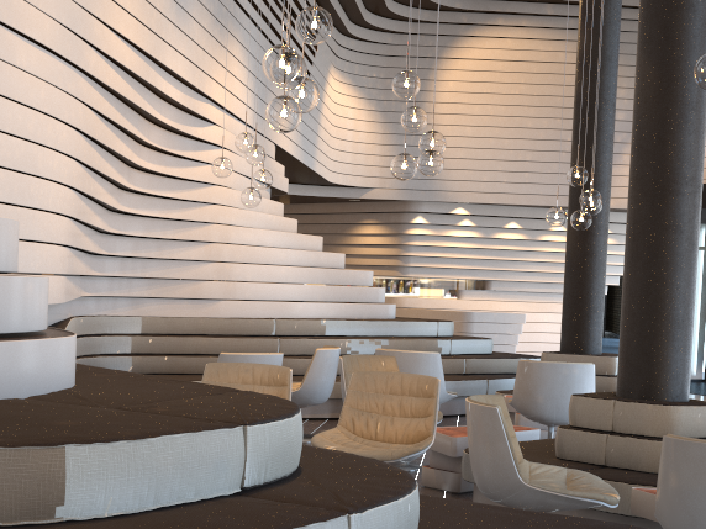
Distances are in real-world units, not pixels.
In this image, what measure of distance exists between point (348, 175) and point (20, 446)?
625 inches

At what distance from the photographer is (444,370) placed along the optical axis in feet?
37.4

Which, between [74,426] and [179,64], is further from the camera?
[179,64]

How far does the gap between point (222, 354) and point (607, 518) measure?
3028mm

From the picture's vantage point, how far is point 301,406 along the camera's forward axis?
8.73 metres

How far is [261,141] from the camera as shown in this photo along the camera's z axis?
39.5 ft

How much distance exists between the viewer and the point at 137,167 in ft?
29.2

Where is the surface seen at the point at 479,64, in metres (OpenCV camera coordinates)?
(2.04, -3.25, 18.46)

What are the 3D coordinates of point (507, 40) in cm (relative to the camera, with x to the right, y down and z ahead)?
(249, -364, 1850)

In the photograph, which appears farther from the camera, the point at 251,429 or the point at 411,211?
the point at 411,211

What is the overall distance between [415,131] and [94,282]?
3.57m

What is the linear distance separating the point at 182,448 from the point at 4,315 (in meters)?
0.92

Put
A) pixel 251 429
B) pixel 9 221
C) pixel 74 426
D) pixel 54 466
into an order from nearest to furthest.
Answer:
pixel 54 466, pixel 74 426, pixel 251 429, pixel 9 221

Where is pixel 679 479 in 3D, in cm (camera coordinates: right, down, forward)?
(119, 79, 412)

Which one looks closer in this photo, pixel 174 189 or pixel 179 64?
pixel 179 64

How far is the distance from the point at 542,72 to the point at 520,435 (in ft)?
40.5

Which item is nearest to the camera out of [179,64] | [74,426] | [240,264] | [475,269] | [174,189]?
[74,426]

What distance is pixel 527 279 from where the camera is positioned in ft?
64.8

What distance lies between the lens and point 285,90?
5157mm

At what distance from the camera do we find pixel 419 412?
6283 mm

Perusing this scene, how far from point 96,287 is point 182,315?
1054mm

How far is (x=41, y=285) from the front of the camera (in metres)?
3.31

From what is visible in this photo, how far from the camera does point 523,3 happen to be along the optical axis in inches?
721
